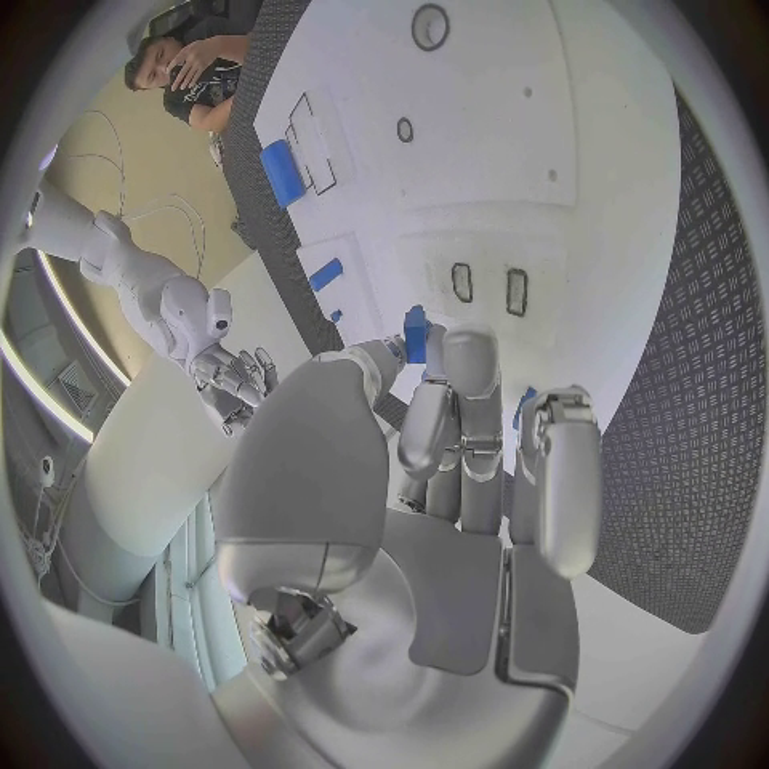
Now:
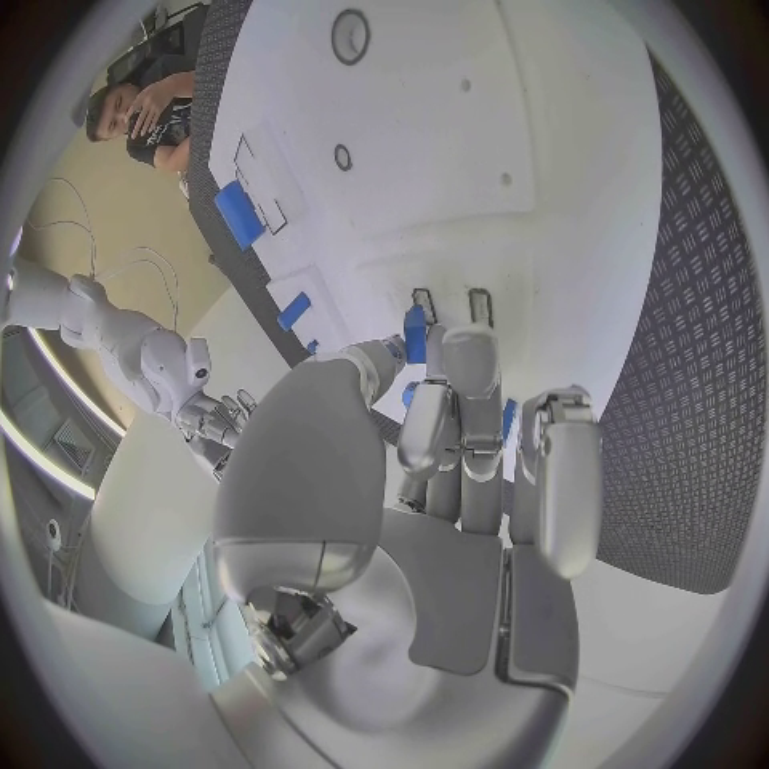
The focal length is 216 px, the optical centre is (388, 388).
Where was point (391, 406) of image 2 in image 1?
[407, 388]
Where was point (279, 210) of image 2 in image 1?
[330, 170]
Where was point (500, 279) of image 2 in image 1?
[538, 263]
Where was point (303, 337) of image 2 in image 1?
[327, 306]
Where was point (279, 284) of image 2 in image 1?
[312, 248]
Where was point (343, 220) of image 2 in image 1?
[393, 189]
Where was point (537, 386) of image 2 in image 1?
[556, 377]
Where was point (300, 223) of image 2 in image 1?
[347, 187]
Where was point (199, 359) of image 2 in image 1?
[220, 311]
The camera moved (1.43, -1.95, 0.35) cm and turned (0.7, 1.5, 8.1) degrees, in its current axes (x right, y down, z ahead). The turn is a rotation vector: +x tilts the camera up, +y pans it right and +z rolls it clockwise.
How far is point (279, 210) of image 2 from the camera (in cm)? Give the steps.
In image 1: (330, 170)
Lens distortion: too large to triangulate
Estimated depth ≈ 12.8 cm
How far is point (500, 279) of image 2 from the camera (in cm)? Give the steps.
In image 1: (538, 263)
Lens distortion: too large to triangulate
Estimated depth ≈ 8.8 cm
